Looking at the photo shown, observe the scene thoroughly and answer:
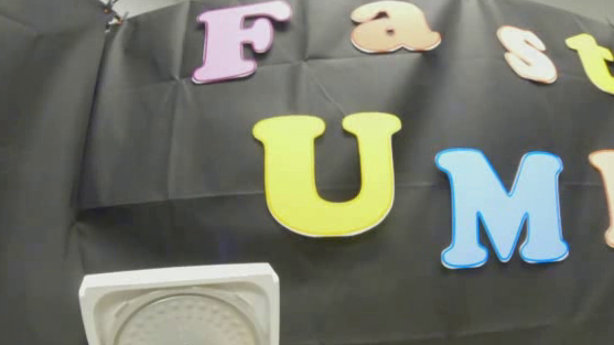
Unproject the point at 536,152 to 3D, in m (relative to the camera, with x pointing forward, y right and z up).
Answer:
(0.853, 0.642, 0.108)

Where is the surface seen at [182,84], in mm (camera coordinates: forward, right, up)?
(997, -363, 321)

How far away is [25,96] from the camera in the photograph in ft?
2.412

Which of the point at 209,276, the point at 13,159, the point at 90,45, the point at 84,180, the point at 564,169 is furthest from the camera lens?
the point at 90,45

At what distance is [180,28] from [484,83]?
0.968 m

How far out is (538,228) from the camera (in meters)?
0.791

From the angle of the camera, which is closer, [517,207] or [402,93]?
[517,207]

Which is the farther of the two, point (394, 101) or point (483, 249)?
point (394, 101)

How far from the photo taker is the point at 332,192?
873 millimetres

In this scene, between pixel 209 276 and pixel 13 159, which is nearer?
pixel 209 276

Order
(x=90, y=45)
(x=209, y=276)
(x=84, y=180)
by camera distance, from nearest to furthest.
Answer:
1. (x=209, y=276)
2. (x=84, y=180)
3. (x=90, y=45)

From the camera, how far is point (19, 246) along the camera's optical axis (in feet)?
2.093

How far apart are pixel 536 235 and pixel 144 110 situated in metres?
1.173

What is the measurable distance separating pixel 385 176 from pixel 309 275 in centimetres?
33.5

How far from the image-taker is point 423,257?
810 millimetres

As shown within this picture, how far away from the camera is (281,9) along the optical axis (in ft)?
3.453

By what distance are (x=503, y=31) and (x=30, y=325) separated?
168.2 centimetres

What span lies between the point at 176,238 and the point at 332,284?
425mm

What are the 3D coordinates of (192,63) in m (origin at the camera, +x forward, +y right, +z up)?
(1.020, -0.342, 0.405)

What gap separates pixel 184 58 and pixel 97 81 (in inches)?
12.67

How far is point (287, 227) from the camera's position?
85.0 centimetres

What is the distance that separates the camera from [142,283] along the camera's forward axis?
1.191 feet

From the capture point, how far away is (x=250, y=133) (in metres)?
0.930
